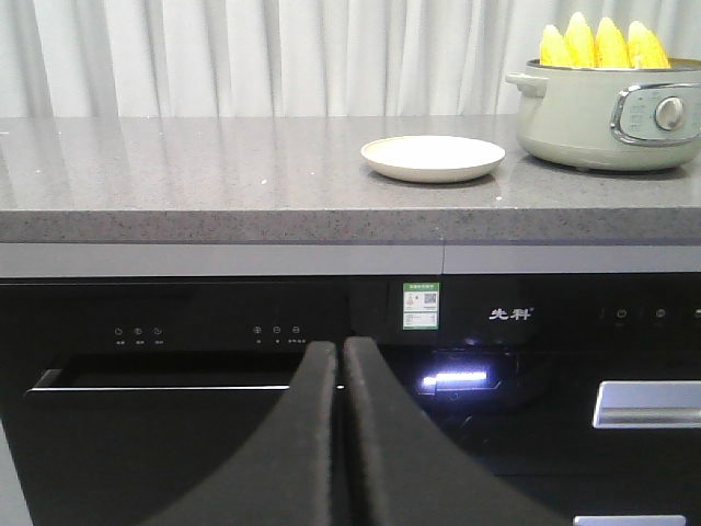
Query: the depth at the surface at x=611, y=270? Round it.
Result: Around 65 cm
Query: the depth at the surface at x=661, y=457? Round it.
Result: Around 75 cm
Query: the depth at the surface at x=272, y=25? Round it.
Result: Around 115 cm
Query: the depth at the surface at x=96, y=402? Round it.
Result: Around 72 cm
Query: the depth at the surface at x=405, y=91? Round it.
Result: Around 118 cm
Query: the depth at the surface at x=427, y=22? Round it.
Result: Around 113 cm
